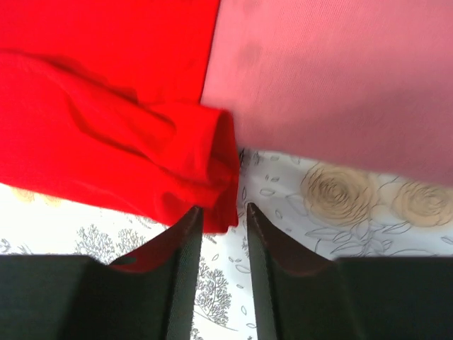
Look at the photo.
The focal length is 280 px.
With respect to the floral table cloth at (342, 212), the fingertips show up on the left side of the frame.
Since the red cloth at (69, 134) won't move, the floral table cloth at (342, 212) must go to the left in the image to meet it.
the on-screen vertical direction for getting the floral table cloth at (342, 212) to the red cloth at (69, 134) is up
